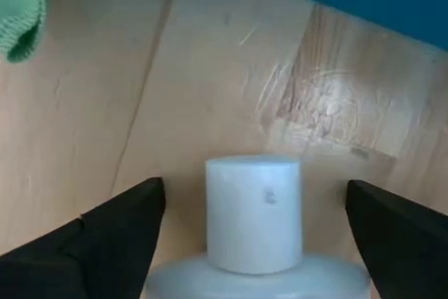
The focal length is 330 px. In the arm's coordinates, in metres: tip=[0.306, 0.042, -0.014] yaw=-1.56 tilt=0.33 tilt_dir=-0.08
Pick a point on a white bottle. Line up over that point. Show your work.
White bottle: pixel (255, 280)
Spot straight below the gripper: (256, 191)
Error right in the picture ≈ -0.003 m
Error up in the picture ≈ -0.016 m
Picture right, in the arm's axes = (cos(yaw), sin(yaw)) = (cos(-1.56), sin(-1.56)) = (0.011, -1.000)
Picture up, in the arm's axes = (-sin(yaw), cos(yaw)) = (1.000, 0.011)
Move = error right · picture right + error up · picture up = -0.003 · (0.011, -1.000) + (-0.016) · (1.000, 0.011) = (-0.016, 0.003) m
Goal = tip + move = (0.306, 0.042) + (-0.016, 0.003) = (0.290, 0.045) m
Distance to move = √((-0.016)² + 0.003²) = 0.016 m
Lined up before the move (within 0.02 m)? 0.016 < 0.02, so yes
